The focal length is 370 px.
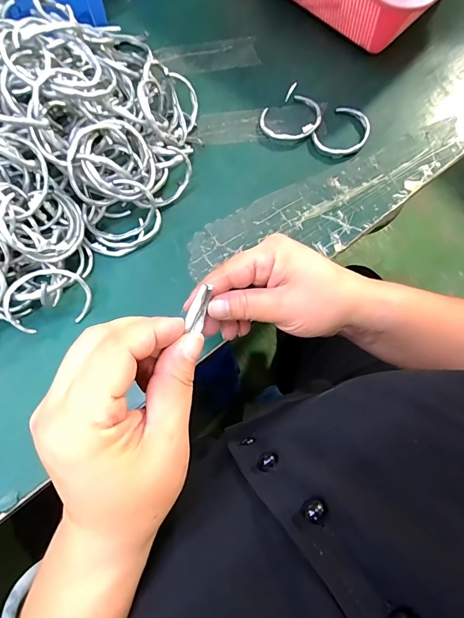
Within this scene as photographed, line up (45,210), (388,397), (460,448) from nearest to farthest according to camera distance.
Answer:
1. (460,448)
2. (388,397)
3. (45,210)

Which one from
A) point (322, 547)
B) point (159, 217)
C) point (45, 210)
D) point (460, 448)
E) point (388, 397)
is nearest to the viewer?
point (322, 547)

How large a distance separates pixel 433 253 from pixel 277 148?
96.6cm

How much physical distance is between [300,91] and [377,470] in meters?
0.41

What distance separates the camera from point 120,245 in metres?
0.36

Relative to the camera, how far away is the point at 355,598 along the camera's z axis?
5.42 inches

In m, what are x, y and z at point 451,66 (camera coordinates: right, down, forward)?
(0.261, -0.289, 0.441)

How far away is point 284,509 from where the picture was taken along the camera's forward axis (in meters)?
0.17

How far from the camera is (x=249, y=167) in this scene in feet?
1.29

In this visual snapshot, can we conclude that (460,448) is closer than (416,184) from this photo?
Yes

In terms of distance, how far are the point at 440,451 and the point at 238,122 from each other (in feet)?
1.22

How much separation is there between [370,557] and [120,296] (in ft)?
0.93

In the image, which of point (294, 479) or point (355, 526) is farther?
point (294, 479)

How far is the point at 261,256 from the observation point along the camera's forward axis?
0.24 metres

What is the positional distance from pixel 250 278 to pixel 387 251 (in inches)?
40.64

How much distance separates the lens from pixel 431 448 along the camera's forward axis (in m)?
0.18

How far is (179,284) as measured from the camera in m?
0.35

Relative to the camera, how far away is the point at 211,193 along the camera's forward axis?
0.38 metres

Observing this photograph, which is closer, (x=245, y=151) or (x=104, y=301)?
(x=104, y=301)

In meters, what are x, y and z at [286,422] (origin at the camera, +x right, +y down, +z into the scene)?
(0.034, 0.071, 0.233)

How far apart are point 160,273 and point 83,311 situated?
3.13 inches

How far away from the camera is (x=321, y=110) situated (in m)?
0.41

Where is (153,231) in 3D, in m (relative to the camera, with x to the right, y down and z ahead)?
(-0.078, -0.077, 0.366)
